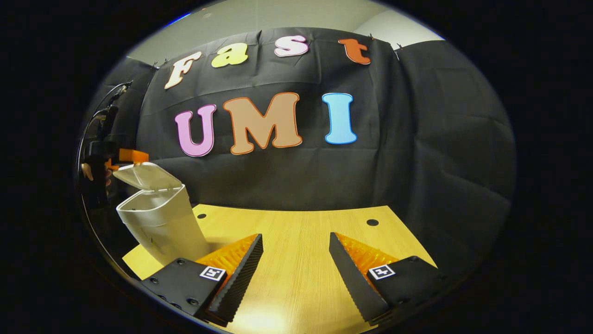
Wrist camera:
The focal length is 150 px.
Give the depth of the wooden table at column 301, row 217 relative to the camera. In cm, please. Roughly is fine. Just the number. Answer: 61
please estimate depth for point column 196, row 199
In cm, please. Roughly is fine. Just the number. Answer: 76
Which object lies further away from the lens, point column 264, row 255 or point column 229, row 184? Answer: point column 229, row 184
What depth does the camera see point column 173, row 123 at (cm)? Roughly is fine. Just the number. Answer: 62
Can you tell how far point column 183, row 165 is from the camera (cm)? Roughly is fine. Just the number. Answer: 70
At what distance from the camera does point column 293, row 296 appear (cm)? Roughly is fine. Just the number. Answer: 25
